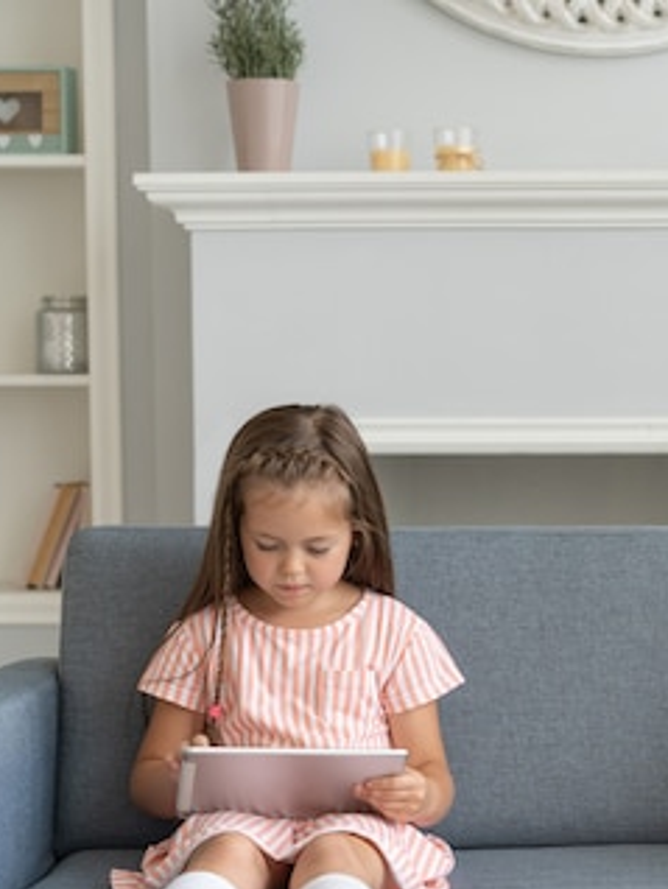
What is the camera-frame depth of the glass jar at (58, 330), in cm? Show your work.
Edge pixels: (62, 296), (62, 374)
Real size across the view ≈ 15.1 cm
Apparent size = 374 - 296 = 78 px
Focal length ≈ 2300 px
Distance from the camera = focal length × real size / apparent size = 2300 × 15.1 / 78 = 445.3 cm
